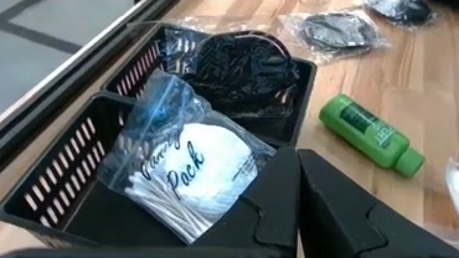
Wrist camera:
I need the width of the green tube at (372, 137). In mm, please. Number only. 35
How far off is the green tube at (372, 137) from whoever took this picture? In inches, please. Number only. 14.2
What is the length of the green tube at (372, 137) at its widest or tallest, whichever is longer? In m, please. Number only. 0.099
